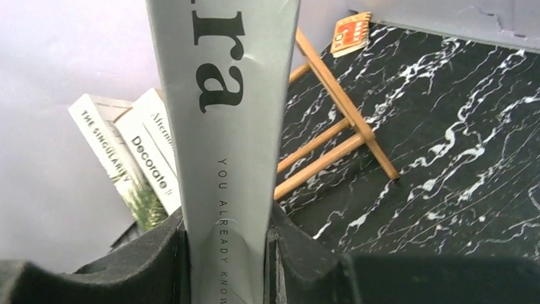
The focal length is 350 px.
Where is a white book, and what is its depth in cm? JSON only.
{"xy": [153, 165], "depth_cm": 50.2}
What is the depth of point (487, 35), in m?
0.561
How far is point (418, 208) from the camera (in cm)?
47.4
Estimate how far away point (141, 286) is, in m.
0.066
